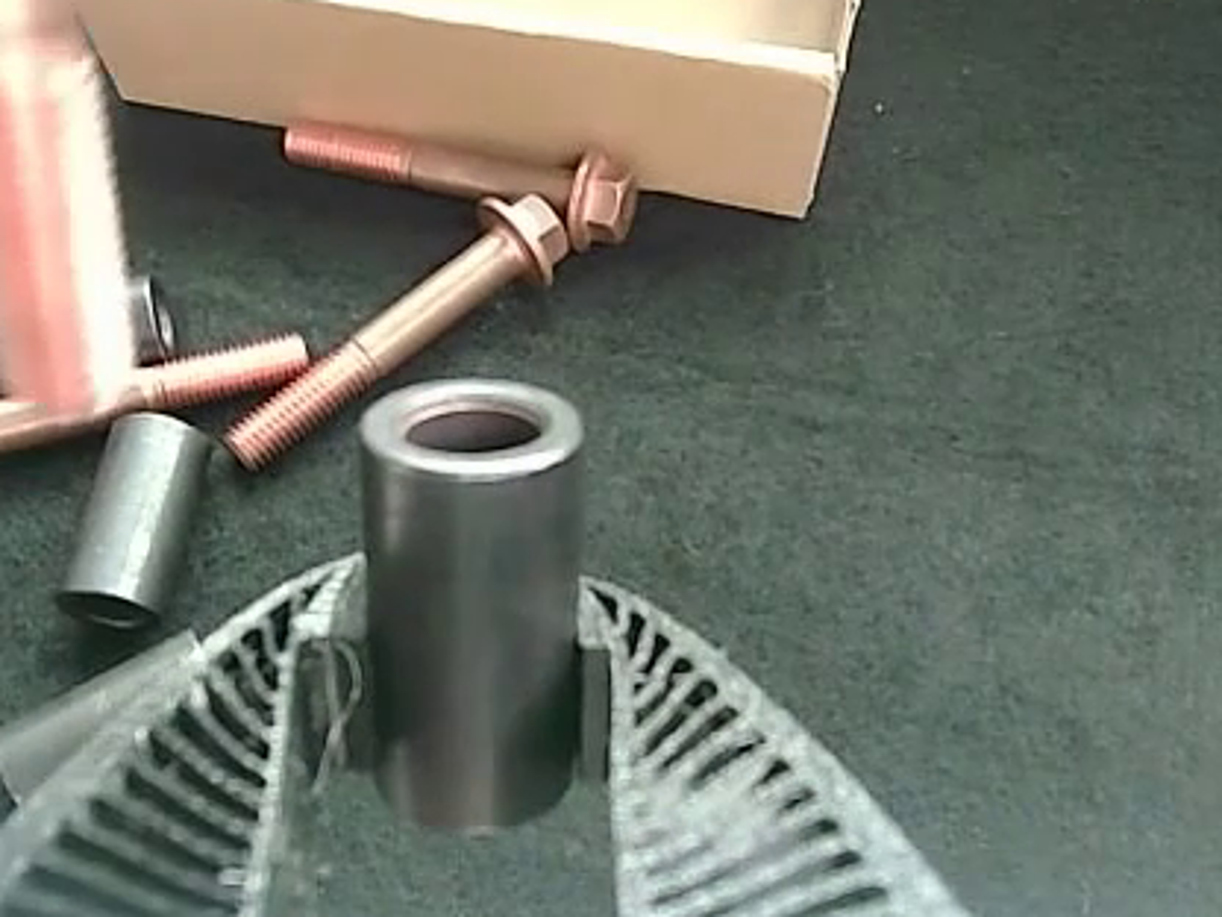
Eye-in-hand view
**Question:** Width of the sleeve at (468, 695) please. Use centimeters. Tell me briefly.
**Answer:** To fit around the sleeve at (468, 695), the fingers should spread 2 centimeters.

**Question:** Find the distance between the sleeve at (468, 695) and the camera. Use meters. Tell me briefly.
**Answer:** From the lens, the sleeve at (468, 695) is about 0.12 meters away.

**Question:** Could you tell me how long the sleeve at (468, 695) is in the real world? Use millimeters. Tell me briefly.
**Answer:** The actual length of the sleeve at (468, 695) is close to 41 millimeters.

